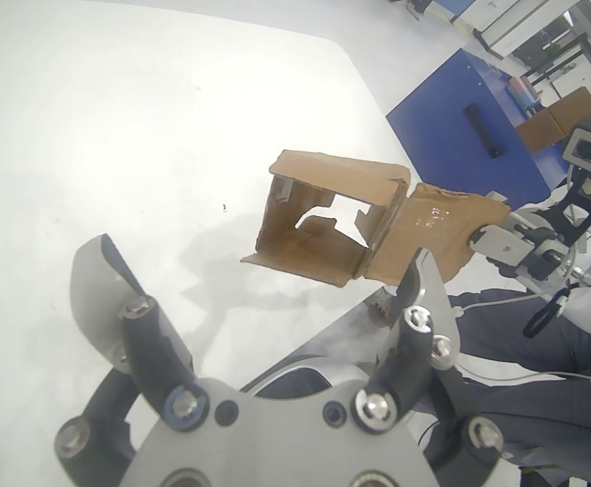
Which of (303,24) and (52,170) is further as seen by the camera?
(303,24)

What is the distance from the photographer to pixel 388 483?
4.9 cm

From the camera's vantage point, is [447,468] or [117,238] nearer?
[447,468]

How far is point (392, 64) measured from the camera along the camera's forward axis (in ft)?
8.247

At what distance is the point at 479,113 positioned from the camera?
59.7 centimetres

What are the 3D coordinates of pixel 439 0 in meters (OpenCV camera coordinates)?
(2.282, -3.818, 3.708)

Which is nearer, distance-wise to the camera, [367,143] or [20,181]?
[20,181]

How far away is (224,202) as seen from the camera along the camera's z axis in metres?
0.346

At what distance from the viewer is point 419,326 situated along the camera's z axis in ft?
0.278

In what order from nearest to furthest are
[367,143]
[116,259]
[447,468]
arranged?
1. [447,468]
2. [116,259]
3. [367,143]

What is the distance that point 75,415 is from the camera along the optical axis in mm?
202

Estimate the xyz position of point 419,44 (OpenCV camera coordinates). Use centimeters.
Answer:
(161.0, -257.6, 317.9)

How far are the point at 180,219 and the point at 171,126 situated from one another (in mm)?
142

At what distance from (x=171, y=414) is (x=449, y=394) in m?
0.078

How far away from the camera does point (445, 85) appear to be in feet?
2.056

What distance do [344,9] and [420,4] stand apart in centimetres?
185.8

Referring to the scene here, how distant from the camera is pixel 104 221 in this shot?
0.262 meters

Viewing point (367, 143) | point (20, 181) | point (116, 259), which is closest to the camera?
point (116, 259)

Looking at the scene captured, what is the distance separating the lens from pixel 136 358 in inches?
2.49

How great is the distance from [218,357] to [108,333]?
0.234 meters

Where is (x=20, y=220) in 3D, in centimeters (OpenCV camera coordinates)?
(-27.1, -2.3, 22.2)

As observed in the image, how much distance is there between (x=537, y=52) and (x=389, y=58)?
4.587 m

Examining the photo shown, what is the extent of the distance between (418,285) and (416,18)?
5.058m
